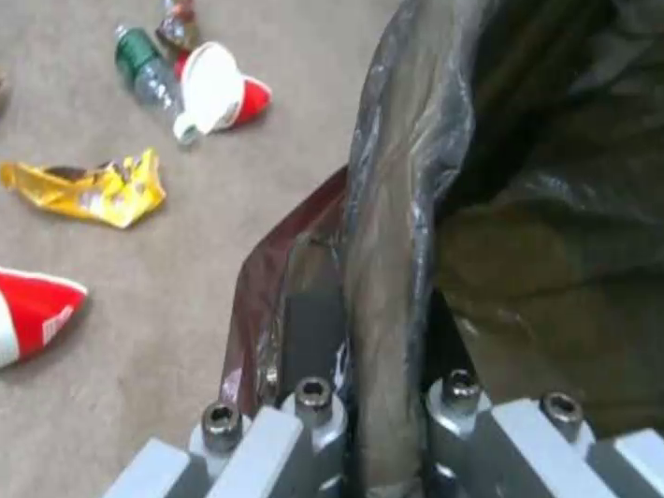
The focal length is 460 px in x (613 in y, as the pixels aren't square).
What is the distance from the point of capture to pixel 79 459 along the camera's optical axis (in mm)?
403

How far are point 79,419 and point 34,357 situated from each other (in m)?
0.071

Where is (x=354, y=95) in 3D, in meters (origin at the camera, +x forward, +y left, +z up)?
(0.878, -0.042, 0.216)

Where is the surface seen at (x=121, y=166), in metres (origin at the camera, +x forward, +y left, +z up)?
(0.574, 0.272, 0.080)

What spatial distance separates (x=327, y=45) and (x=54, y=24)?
0.490 meters

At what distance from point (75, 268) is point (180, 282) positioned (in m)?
0.117

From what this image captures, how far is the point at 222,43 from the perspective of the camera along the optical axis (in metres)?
0.810

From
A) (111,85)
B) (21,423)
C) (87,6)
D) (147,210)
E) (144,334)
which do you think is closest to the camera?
(21,423)

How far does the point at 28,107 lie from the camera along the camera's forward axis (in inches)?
23.04

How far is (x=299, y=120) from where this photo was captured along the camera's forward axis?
2.554 ft

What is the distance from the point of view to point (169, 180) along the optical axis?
61.0 cm

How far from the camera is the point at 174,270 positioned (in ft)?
1.779

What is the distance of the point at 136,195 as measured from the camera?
0.551 metres

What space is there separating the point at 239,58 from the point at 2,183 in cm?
41.7

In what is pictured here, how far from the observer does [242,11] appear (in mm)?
886

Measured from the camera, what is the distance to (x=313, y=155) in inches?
29.28

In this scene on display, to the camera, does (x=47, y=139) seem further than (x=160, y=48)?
No

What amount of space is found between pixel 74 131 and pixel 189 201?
17.1 cm

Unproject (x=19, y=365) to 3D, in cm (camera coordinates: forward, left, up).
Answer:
(42.4, 30.9, -8.6)

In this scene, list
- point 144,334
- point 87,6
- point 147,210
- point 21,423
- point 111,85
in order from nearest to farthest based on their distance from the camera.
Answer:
point 21,423 → point 144,334 → point 147,210 → point 111,85 → point 87,6

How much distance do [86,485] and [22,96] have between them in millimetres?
420

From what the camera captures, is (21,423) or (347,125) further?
(347,125)

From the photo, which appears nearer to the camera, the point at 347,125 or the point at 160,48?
the point at 160,48
